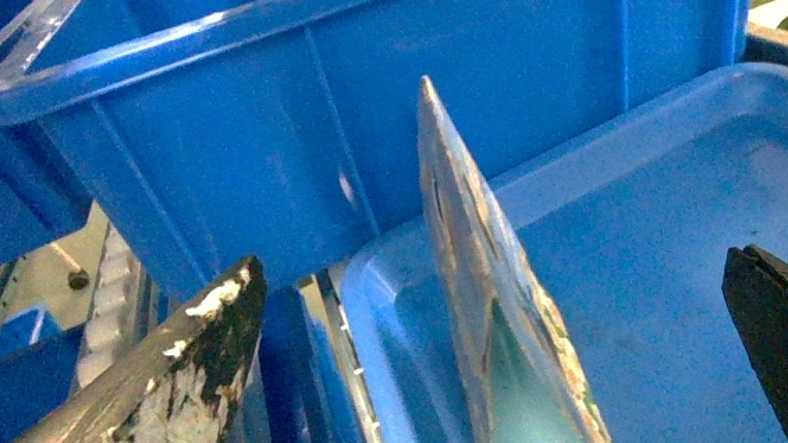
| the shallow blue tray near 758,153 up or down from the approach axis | Down |
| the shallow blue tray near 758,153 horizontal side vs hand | Right |
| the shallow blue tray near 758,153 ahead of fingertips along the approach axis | 9.1 in |
